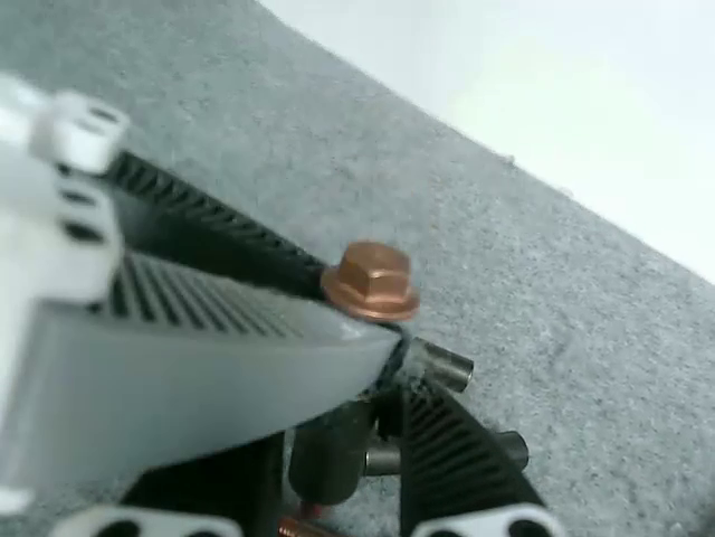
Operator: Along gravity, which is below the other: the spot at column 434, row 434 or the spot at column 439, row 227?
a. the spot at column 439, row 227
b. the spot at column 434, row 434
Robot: a
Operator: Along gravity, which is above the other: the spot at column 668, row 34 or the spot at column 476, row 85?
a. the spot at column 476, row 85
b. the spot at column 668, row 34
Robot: b
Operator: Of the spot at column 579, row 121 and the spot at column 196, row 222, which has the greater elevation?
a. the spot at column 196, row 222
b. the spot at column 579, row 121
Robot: a
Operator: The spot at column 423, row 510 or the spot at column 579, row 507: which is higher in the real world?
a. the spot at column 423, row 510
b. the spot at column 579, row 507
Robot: a
